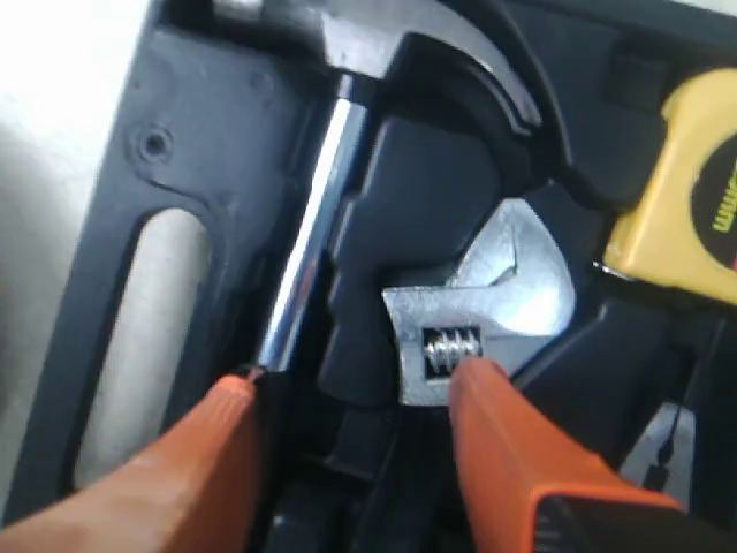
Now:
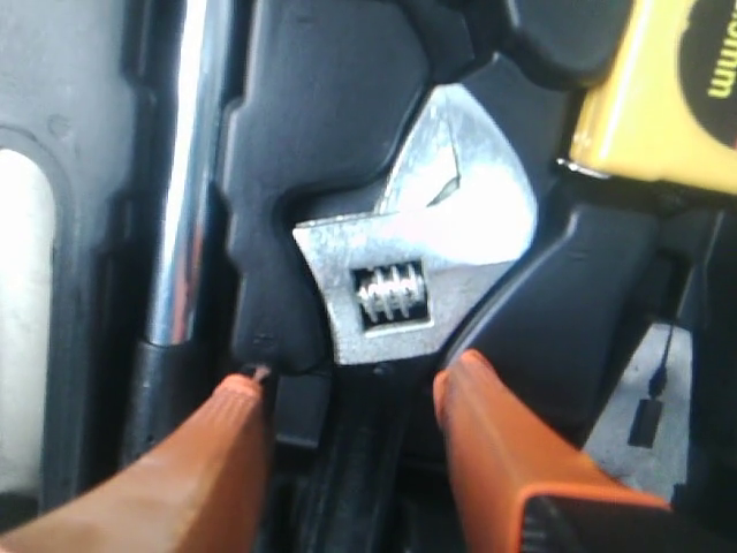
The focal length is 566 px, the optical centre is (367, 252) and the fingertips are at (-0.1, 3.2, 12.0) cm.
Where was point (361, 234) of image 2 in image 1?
[435, 301]
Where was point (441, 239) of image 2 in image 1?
[498, 311]
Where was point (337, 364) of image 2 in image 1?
[401, 404]
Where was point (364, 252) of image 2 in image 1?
[436, 316]
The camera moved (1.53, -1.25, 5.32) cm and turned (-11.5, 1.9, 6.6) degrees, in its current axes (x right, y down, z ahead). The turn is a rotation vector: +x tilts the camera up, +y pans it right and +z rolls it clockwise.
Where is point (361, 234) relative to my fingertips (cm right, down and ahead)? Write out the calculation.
In image 1: (435, 301)
Lens distortion: small
With the camera's turn undone = (435, 301) rotated by (11.5, -1.9, -6.6) degrees = (415, 180)
Disparity in x = 415 − 361 = 54 px
Pixels from centre = 415 − 367 = 48 px
Depth = (focal length × move right − pixels from centre × move ahead) / disparity = (566 × 1.53 − 48 × 5.32) / 54 = (865.98 − 255.36) / 54 = 610.62 / 54 = 11.3 cm
Right of the camera = (x − centre x) × depth / focal length = (361 − 367) × 11.3 / 566 = -0.1 cm
Down from the camera = (y − centre y) × depth / focal length = (234 − 252) × 11.3 / 566 = -0.4 cm
From the fingertips = (right, down, depth) − fingertips = (-0.1, -0.4, 11.3) − (-0.1, 3.2, 12.0) = (0.0, -3.6, -0.7) cm
Between the fingers? no
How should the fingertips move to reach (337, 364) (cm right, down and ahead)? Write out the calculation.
In image 1: (401, 404)
Lens distortion: small
With the camera's turn undone = (401, 404) rotated by (11.5, -1.9, -6.6) degrees = (392, 283)
Disparity in y = 283 − 364 = -81 px
Pixels from centre = 283 − 252 = 31 px
Depth = (focal length × move down − pixels from centre × move ahead) / disparity = (566 × (-1.25) − 31 × 5.32) / (-81) = (-707.5 − 164.92) / (-81) = -872.42 / (-81) = 10.8 cm
Right of the camera = (x − centre x) × depth / focal length = (337 − 367) × 10.8 / 566 = -0.6 cm
Down from the camera = (y − centre y) × depth / focal length = (364 − 252) × 10.8 / 566 = 2.1 cm
From the fingertips = (right, down, depth) − fingertips = (-0.6, 2.1, 10.8) − (-0.1, 3.2, 12.0) = (-0.5, -1.1, -1.2) cm
Between the fingers? maybe
